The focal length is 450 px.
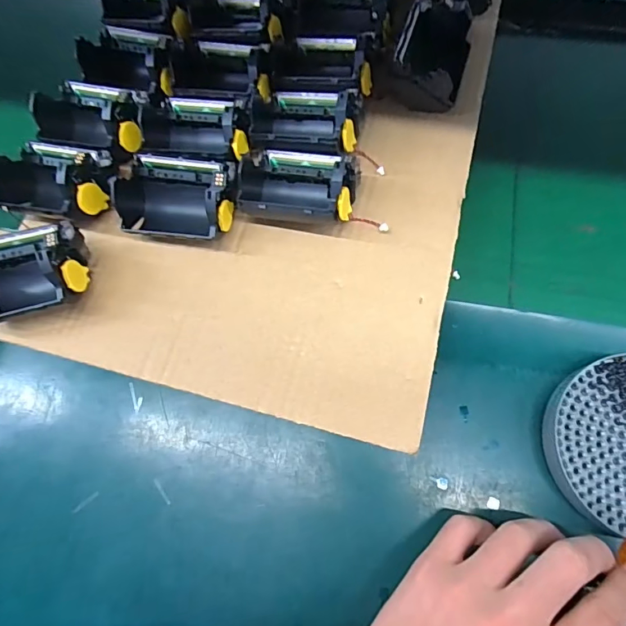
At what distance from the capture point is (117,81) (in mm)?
349

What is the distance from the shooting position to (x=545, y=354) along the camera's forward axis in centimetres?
31.2

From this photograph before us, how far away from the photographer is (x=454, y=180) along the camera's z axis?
0.316 metres

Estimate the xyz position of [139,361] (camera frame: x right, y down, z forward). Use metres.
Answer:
(-0.106, 0.030, 0.273)

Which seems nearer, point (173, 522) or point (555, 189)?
point (173, 522)

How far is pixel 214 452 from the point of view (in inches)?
12.06

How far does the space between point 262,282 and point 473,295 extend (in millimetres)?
163

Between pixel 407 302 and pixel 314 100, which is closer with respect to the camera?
pixel 407 302

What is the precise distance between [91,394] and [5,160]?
6.59 inches

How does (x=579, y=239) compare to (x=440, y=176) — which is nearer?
(x=440, y=176)

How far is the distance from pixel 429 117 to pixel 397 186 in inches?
2.72

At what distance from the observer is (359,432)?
25.3 centimetres

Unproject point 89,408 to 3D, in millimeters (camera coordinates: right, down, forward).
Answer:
(-160, 69, 321)

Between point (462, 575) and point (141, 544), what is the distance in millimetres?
202

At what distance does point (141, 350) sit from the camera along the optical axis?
27.6 cm

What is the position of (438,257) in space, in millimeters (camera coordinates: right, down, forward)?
(82, -37, 294)

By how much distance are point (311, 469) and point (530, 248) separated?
0.790ft

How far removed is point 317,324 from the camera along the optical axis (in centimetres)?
27.8

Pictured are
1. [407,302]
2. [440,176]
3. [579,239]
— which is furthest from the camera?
[579,239]

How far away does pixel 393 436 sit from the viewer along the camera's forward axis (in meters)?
0.253

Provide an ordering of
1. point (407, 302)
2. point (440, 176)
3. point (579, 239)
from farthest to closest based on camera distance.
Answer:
1. point (579, 239)
2. point (440, 176)
3. point (407, 302)

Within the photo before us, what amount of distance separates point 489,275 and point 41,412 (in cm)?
35.0

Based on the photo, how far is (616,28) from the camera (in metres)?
0.418
